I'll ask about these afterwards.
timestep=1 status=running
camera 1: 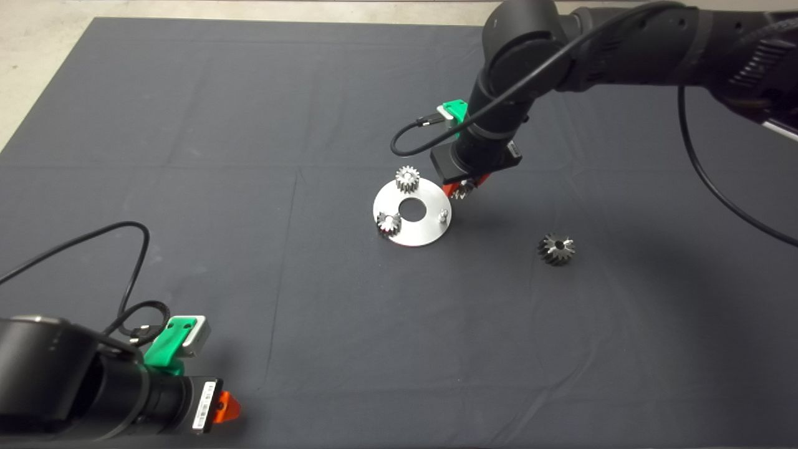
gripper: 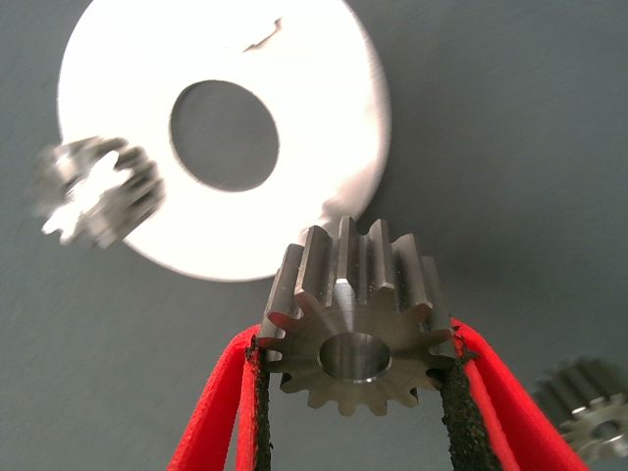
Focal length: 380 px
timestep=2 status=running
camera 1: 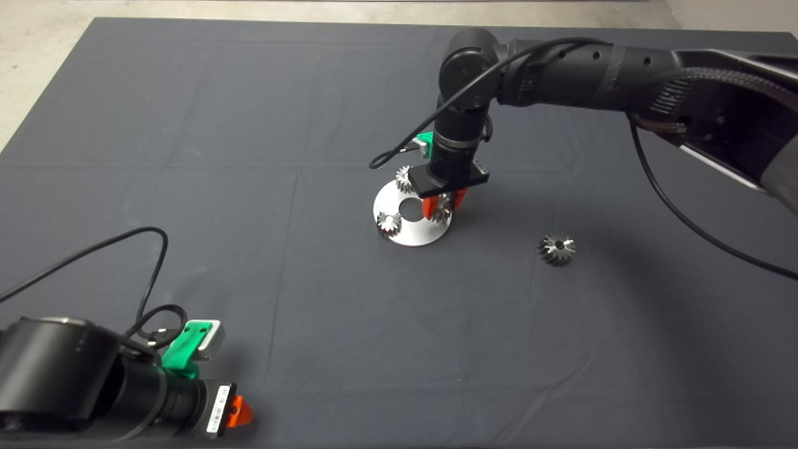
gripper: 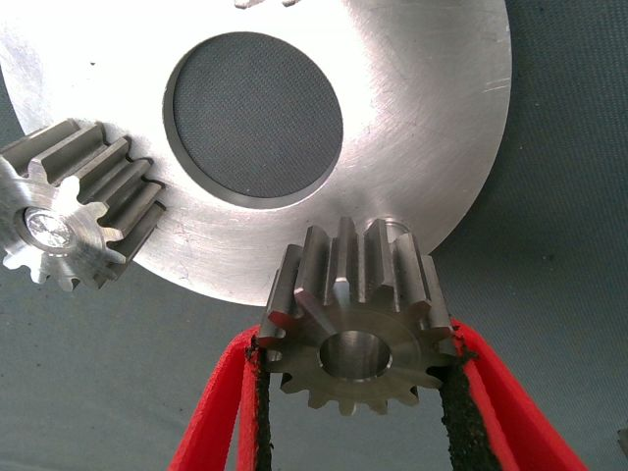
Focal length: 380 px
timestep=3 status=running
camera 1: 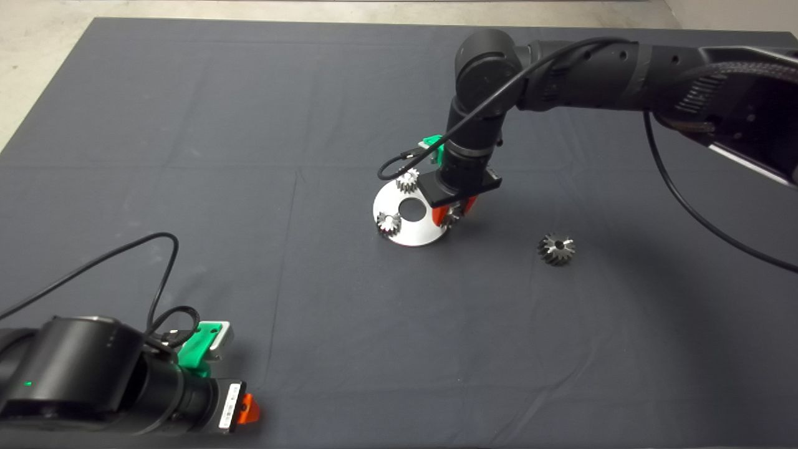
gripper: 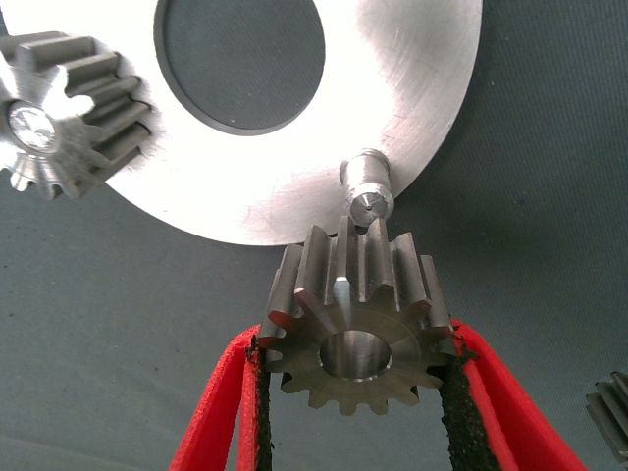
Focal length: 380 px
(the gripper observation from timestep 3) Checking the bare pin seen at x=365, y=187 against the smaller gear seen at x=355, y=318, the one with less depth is the smaller gear.
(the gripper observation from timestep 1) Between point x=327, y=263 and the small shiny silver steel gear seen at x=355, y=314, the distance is 0.6 inches.
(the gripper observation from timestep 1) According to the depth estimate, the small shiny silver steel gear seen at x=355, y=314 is 2.9 inches from the camera.
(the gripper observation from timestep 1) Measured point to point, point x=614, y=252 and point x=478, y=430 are 7.0 inches apart.
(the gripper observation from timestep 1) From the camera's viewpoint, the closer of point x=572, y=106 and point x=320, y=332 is point x=320, y=332.
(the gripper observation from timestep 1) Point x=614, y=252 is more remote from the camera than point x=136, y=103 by 1.5 inches.
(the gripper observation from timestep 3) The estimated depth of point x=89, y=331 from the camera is 7.3 inches.
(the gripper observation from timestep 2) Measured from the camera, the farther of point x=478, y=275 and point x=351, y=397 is point x=478, y=275.
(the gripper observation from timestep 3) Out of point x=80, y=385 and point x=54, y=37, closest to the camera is point x=54, y=37.
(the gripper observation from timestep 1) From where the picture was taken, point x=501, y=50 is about 6.1 inches away.
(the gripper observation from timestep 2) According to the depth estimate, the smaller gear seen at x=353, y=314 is 2.9 inches from the camera.
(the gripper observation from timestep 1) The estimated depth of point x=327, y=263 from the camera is 3.3 inches.
